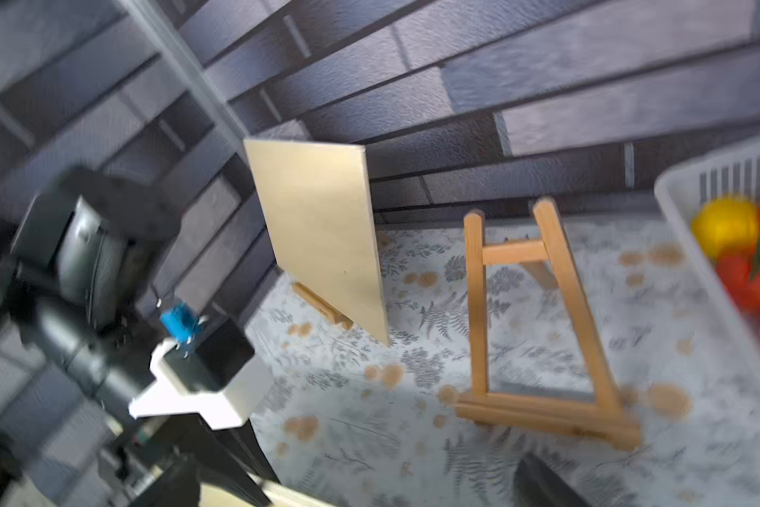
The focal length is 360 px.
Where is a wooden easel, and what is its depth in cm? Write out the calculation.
Location: (599, 419)
Edges: (548, 431), (558, 212)
Apparent span = √((558 − 548)² + (431 − 212)²) = 219 px
True span ≈ 24.2 cm
Depth = focal length × true span ÷ apparent span = 360 × 24.2 ÷ 219 = 39.8 cm
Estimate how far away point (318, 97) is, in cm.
74.6
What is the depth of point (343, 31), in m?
0.62
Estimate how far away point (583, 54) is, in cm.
48.9
